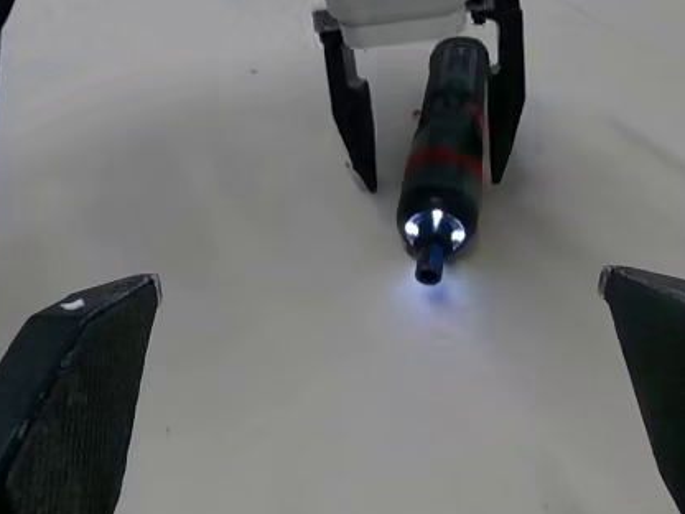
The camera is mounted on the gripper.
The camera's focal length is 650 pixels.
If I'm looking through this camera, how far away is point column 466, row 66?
approx. 316 millimetres

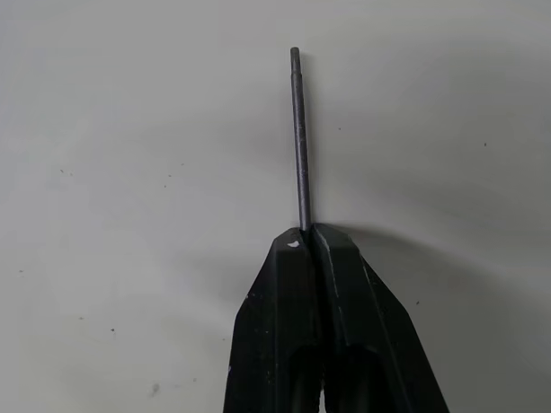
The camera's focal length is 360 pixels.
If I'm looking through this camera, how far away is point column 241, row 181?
approx. 105 millimetres

